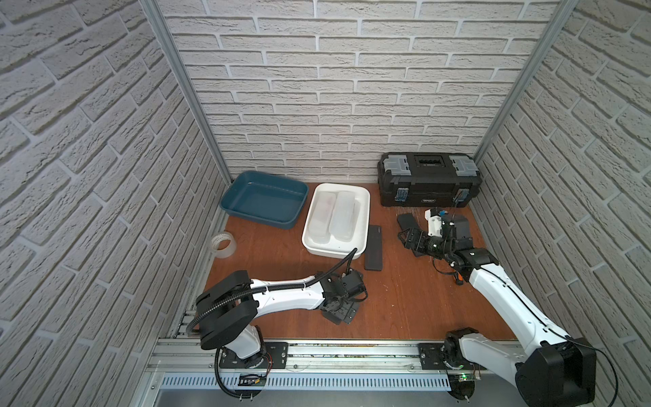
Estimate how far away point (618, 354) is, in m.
0.586
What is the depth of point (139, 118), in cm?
68.5
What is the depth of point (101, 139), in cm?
57.0
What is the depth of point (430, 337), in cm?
79.7
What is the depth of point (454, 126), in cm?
104.5
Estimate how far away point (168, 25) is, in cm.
76.0
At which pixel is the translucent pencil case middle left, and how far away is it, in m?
(321, 215), 0.995 m
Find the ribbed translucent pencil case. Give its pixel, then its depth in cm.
(344, 226), 97.1 cm
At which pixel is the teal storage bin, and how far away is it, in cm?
(260, 195), 119.9 cm
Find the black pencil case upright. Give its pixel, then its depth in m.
(373, 254), 0.968 m
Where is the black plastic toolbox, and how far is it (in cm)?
(406, 180), 101.3 cm
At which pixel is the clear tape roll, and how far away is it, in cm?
(225, 235), 99.0 cm
